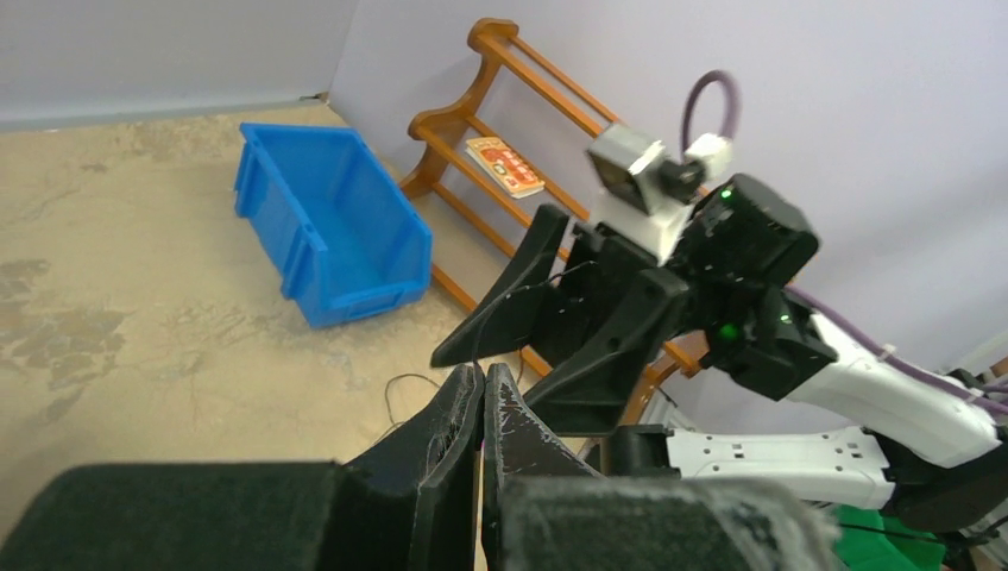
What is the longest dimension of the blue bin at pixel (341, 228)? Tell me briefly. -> close to 25.4 centimetres
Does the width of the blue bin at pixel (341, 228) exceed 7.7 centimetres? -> Yep
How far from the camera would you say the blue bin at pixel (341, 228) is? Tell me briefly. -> 70.8 centimetres, roughly.
